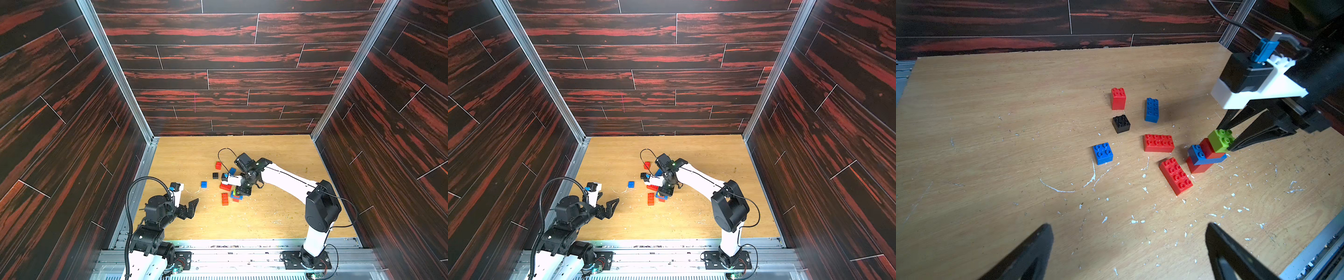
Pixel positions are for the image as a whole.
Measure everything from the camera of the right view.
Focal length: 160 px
Which is the more faraway one, the blue square located at (1102, 153) or the black square located at (1120, 123)?
A: the blue square
B: the black square
B
Quick one: is the blue square located at (1102, 153) under 6 cm wide?
A: No
B: Yes
B
I'd like the distance from the camera to the red square located at (1118, 99).
A: 59.3 cm
B: 37.6 cm
C: 23.9 cm
D: 93.4 cm
B
